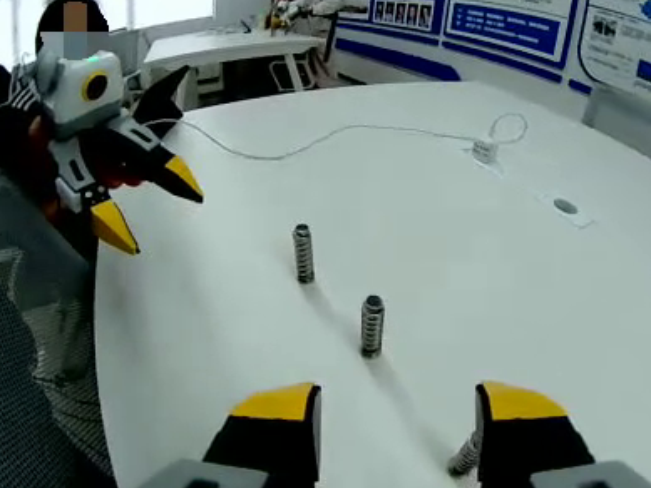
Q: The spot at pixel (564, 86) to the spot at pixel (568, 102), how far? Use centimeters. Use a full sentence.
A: Going straight from the spot at pixel (564, 86) to the spot at pixel (568, 102) covers 11.5 cm.
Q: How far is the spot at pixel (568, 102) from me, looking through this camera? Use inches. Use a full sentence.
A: The distance from the camera to the spot at pixel (568, 102) is 68.0 in.
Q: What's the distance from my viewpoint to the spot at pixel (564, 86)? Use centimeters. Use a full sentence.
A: The spot at pixel (564, 86) is at a depth of 170.1 cm.
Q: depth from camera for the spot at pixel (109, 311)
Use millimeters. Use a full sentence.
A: In camera coordinates, the spot at pixel (109, 311) has a depth of 295 mm.
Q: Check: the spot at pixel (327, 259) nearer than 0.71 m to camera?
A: Yep.
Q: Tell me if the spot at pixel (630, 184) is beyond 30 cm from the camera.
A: Yep.
